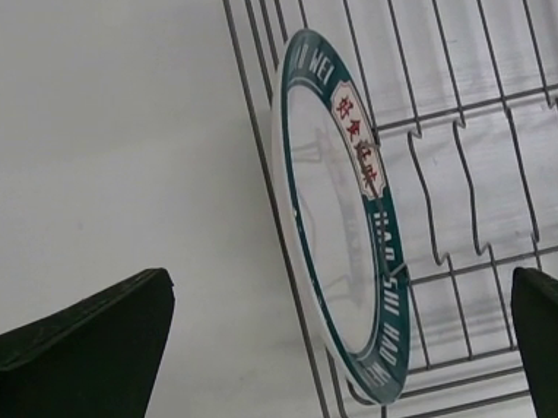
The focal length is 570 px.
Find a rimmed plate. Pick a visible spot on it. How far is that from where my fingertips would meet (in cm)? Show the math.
Where the fingertips would meet: at (336, 280), depth: about 14.9 cm
Rimmed plate: at (348, 240), depth: about 41.3 cm
Ahead = object depth - fingertip depth = 41.3 - 14.9 = 26.4 cm
Right of the fingertips: about -0.2 cm
Down from the fingertips: about 0.0 cm
Total distance = sqrt(ahead^2 + right^2 + down^2) = sqrt(26.4^2 + (-0.2)^2 + 0.0^2) = 26.4 cm
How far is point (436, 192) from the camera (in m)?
0.413
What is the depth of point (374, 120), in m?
0.413
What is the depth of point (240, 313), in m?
0.418
